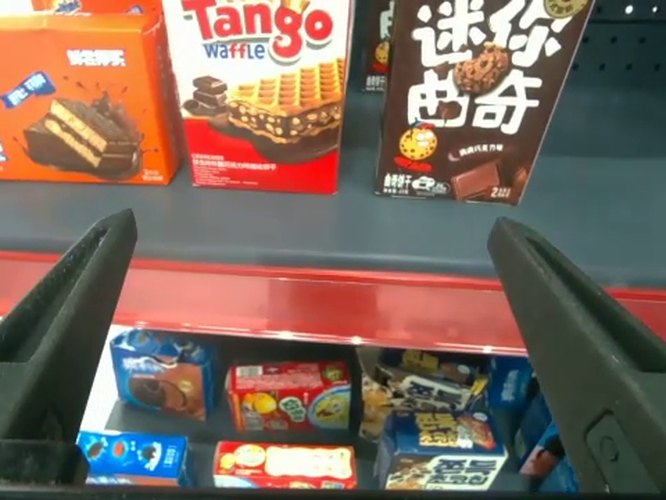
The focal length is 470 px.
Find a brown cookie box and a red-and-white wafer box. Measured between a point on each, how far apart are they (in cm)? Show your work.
Brown cookie box: pixel (477, 96), depth ≈ 25.3 cm
Red-and-white wafer box: pixel (264, 90), depth ≈ 26.1 cm
Gap in the image plane ≈ 11.7 cm
Depth gap = 26.1 − 25.3 = 0.8 cm
Distance = √(gap in the image plane² + depth gap²) = √(11.7² + 0.8²) = 11.7 cm
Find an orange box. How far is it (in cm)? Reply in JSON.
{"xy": [40, 90], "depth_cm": 27.8}
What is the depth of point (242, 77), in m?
0.258
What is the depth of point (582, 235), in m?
0.270
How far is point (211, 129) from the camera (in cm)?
28.0
